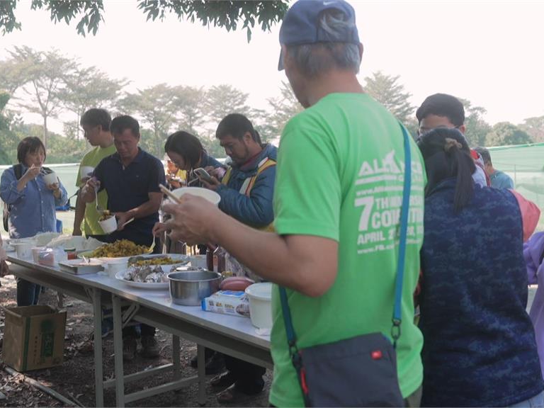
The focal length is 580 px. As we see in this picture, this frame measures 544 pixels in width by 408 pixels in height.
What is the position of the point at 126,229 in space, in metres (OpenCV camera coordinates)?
(-1.16, 0.21, 4.57)

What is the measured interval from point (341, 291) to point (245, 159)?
2.33 metres

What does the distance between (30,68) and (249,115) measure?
1736 cm

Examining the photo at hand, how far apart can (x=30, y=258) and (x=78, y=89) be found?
4263 cm

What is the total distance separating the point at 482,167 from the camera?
2750 mm

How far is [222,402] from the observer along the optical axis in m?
3.85

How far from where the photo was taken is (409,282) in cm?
126

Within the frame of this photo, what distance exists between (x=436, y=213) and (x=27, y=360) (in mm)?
3813

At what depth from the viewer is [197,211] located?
1.14 m

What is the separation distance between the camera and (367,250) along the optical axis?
1147mm

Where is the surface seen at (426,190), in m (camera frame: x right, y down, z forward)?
(0.44, -0.04, 1.64)

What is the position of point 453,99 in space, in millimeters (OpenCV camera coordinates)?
(957, -550, 3051)

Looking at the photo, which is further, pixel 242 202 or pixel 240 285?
pixel 242 202

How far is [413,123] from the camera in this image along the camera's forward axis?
38.5 metres

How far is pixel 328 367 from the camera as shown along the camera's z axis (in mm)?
1139

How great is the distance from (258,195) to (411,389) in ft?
6.58

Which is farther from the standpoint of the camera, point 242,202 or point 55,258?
point 55,258

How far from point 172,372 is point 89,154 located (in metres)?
2.07

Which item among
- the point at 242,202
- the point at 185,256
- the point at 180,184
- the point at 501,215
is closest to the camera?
the point at 501,215

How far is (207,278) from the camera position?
286cm

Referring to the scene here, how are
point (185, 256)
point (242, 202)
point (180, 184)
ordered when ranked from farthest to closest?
point (180, 184) > point (185, 256) > point (242, 202)

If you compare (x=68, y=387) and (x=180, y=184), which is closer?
(x=68, y=387)

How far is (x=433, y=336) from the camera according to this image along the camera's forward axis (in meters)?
1.62
